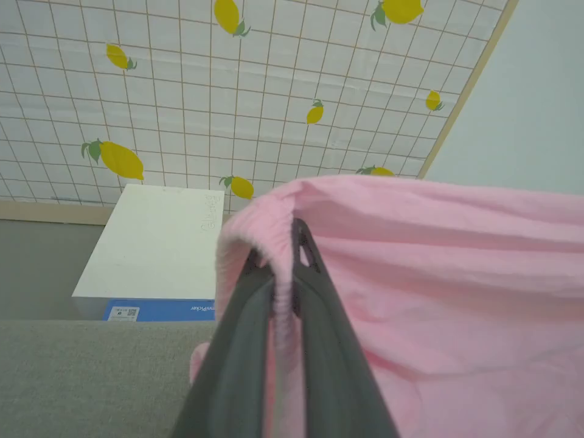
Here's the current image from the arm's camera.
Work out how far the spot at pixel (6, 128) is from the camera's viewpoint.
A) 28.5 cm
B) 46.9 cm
B) 46.9 cm
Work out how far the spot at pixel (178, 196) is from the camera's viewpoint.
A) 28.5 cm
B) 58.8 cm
B) 58.8 cm
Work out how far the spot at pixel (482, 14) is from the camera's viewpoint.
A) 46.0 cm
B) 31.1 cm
A) 46.0 cm
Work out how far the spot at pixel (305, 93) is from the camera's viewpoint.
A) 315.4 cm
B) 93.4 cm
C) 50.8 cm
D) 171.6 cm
C) 50.8 cm
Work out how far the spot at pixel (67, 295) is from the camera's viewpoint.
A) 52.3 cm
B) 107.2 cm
A) 52.3 cm
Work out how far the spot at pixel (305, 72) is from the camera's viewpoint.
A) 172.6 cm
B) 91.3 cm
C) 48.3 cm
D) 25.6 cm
C) 48.3 cm
